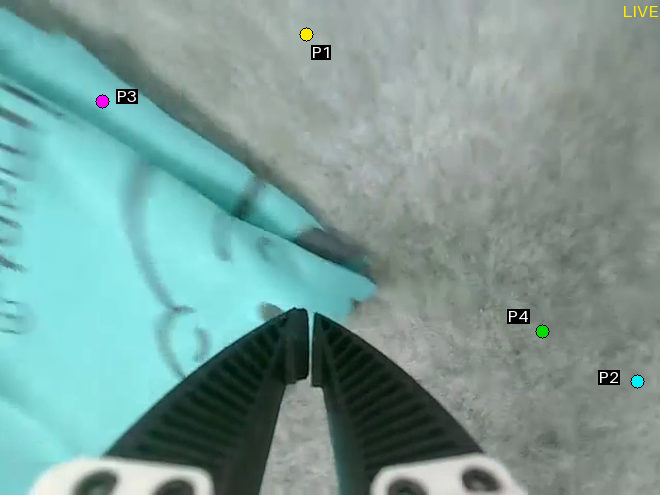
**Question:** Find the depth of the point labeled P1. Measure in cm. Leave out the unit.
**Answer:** 13.4

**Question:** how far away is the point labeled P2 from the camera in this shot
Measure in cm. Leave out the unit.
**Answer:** 17.7

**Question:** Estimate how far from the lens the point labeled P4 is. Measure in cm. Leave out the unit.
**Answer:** 16.9

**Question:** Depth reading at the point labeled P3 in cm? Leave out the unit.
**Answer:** 13.4

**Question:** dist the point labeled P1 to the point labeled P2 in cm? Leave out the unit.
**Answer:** 17.2

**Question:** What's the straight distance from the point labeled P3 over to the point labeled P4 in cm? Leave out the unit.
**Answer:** 16.3

